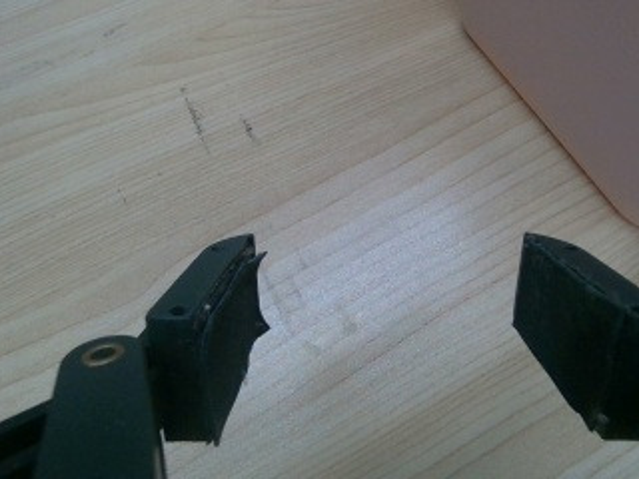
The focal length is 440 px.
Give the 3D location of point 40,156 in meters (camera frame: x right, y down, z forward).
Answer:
(-0.130, -0.039, 0.210)

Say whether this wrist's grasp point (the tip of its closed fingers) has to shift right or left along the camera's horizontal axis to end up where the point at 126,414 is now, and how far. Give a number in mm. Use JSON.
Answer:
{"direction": "left", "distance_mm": 40}

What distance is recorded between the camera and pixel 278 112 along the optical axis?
0.204 metres

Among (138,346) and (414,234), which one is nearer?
(138,346)

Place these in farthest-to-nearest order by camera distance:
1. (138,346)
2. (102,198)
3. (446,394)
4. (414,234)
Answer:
1. (102,198)
2. (414,234)
3. (446,394)
4. (138,346)

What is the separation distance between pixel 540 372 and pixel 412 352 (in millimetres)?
47

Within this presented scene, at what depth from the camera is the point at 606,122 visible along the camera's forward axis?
0.508 ft

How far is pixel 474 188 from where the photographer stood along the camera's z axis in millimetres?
182

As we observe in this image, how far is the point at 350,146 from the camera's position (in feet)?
0.639

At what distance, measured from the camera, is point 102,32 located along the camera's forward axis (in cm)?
23.2

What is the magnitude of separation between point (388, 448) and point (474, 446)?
1.19 inches

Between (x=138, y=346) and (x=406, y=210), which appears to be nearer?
(x=138, y=346)

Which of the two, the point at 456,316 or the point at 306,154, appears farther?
the point at 306,154

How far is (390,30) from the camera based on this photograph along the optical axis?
0.214m

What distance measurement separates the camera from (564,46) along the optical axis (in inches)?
6.01

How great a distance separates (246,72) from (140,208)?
83mm

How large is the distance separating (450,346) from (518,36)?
0.423ft

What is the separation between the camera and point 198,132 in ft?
0.673

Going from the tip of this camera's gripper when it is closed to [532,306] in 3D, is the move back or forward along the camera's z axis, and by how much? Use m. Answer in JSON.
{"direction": "back", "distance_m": 0.021}

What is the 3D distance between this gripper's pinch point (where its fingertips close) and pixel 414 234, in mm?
70

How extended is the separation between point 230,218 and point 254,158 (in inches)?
1.19

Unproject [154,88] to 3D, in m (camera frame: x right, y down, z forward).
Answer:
(-0.080, -0.074, 0.216)

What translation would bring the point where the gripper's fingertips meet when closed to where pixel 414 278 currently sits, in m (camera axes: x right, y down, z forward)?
(0.022, 0.008, 0.059)

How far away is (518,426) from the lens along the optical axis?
5.91 inches

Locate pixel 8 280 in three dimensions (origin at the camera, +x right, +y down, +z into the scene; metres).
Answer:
(-0.131, 0.017, 0.190)

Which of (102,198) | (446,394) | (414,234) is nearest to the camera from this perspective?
(446,394)

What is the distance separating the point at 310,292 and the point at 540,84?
13.0 centimetres
